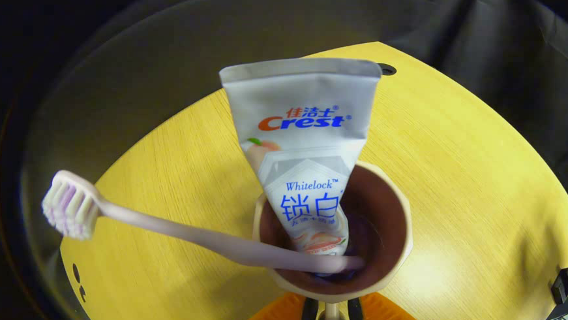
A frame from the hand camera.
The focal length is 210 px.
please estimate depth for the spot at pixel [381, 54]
Approx. 0.385 m.
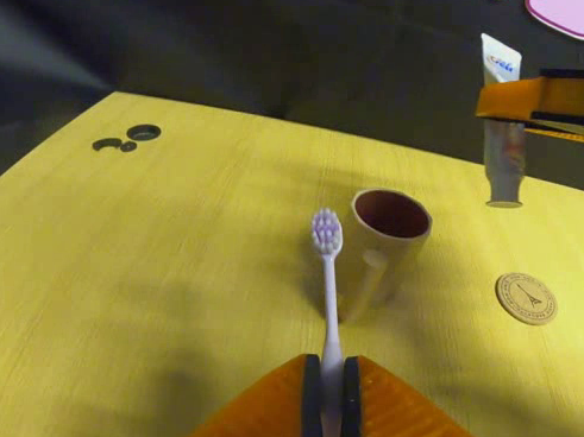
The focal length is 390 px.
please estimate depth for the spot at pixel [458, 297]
Approx. 0.393 m.
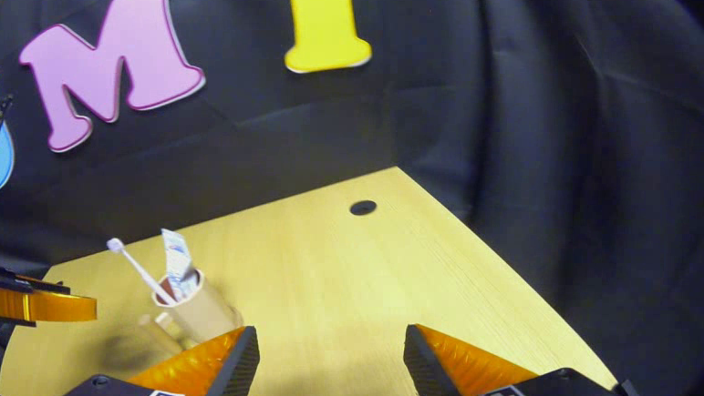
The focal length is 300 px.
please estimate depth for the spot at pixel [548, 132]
Approx. 0.488 m.
